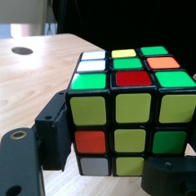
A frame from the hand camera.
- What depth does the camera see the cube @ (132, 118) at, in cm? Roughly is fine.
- About 8 centimetres
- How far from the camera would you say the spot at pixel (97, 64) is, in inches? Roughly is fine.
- About 4 inches
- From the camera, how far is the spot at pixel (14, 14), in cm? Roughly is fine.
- About 154 centimetres
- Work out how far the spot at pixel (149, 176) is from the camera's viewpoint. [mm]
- About 89 millimetres
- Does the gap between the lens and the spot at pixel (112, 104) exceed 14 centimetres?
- No
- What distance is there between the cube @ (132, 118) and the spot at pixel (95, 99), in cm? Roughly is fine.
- About 2 centimetres
